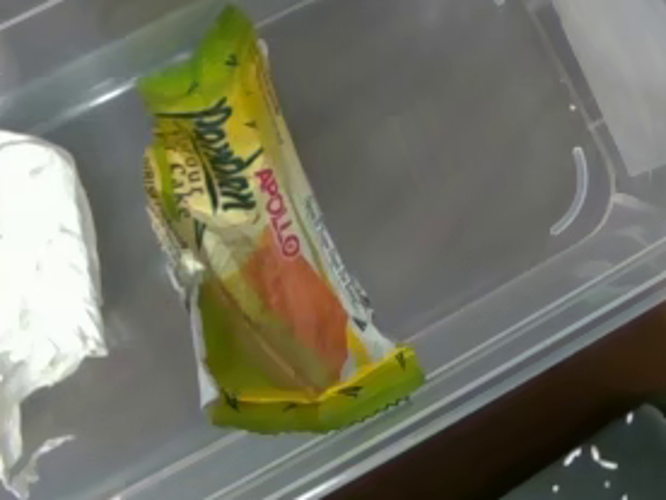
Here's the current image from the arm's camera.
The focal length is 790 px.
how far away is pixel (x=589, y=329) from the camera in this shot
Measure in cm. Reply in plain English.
The estimated depth of pixel (x=589, y=329) from the camera is 26.0cm.
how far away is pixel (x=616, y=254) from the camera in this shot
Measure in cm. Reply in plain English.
The estimated depth of pixel (x=616, y=254) from the camera is 26.6cm.
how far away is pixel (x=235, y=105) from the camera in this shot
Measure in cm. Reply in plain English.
The estimated depth of pixel (x=235, y=105) from the camera is 22.3cm.
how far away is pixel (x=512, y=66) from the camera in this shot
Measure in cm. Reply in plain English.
The estimated depth of pixel (x=512, y=66) from the camera is 27.3cm.
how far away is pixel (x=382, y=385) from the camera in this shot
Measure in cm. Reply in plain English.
The estimated depth of pixel (x=382, y=385) from the camera is 18.2cm.
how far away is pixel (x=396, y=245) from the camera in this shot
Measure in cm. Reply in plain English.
The estimated depth of pixel (x=396, y=245) from the camera is 26.6cm.
